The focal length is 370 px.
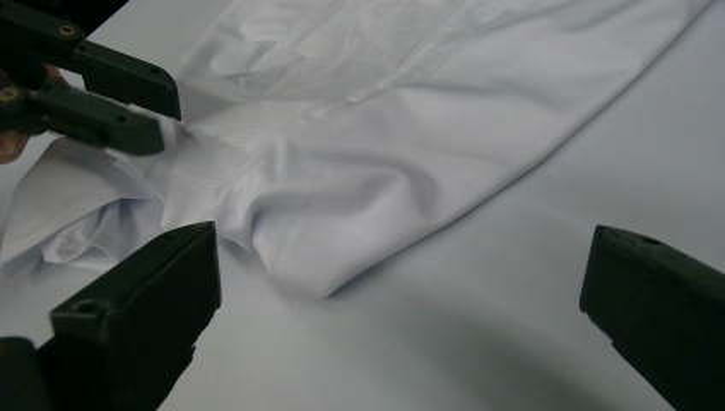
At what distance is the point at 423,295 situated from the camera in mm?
147

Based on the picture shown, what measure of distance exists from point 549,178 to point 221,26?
0.962 feet

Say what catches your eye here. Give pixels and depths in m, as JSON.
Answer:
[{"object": "folded leg hem", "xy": [342, 249], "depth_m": 0.162}]

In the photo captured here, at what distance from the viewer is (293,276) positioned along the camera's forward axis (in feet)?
0.527

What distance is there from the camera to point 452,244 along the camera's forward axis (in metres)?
0.153

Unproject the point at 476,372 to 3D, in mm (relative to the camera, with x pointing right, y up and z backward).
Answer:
(39, -57, -127)

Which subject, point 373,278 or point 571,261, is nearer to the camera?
point 571,261

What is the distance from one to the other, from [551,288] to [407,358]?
0.058 metres

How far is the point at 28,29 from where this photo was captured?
0.151 metres

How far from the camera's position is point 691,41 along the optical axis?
16.1 cm

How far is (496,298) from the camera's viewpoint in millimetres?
137

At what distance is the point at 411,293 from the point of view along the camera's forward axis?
149mm

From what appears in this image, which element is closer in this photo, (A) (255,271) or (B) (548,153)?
(B) (548,153)

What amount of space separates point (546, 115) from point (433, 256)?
0.083 meters

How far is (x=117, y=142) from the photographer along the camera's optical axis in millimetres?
149

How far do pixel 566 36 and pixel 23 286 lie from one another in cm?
35.4

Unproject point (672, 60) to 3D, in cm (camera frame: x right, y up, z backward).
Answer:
(13.5, 6.2, -16.0)

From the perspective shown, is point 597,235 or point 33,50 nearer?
point 597,235
